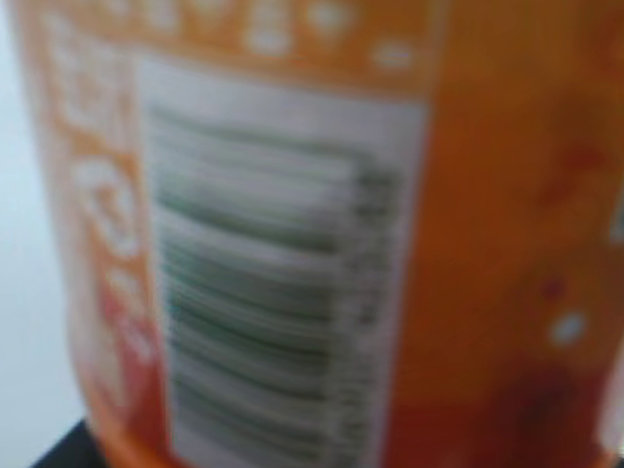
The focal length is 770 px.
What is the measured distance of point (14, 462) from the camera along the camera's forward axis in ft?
0.68

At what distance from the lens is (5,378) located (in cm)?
22.8

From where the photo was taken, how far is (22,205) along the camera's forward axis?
289 mm

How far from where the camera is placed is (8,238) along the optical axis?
274 millimetres

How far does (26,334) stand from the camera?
0.24 metres

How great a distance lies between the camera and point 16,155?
311 mm
